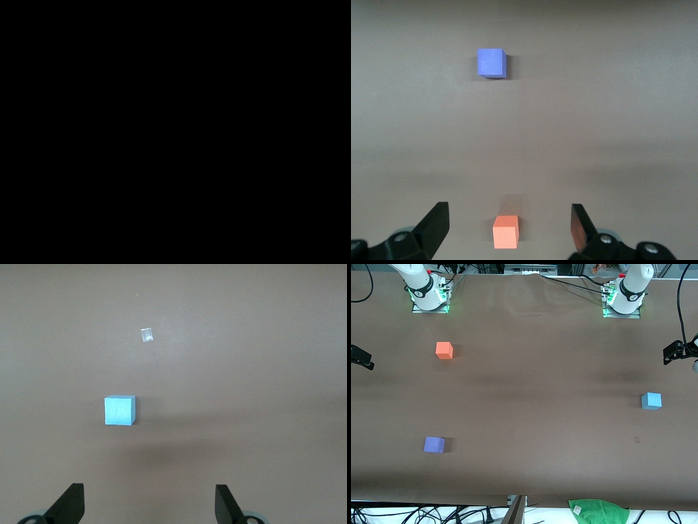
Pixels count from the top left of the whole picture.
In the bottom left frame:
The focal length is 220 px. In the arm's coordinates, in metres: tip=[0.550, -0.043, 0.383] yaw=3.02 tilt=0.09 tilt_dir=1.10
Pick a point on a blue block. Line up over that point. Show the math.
Blue block: at (119, 410)
Going straight down, the gripper lands at: (165, 402)
Error right in the picture ≈ -0.099 m
Error up in the picture ≈ -0.006 m
Picture right, in the arm's axes = (cos(yaw), sin(yaw)) = (cos(3.02), sin(3.02)) = (-0.993, 0.121)
Picture up, in the arm's axes = (-sin(yaw), cos(yaw)) = (-0.121, -0.993)
Move = error right * picture right + error up * picture up = -0.099 * (-0.993, 0.121) + (-0.006) * (-0.121, -0.993) = (0.099, -0.006) m
Target = tip + move = (0.550, -0.043) + (0.099, -0.006) = (0.649, -0.049) m
Length of the move = sqrt(0.099^2 + (-0.006)^2) = 0.099 m
Lined up to begin with (within 0.02 m)? 0.099 >= 0.02, so no
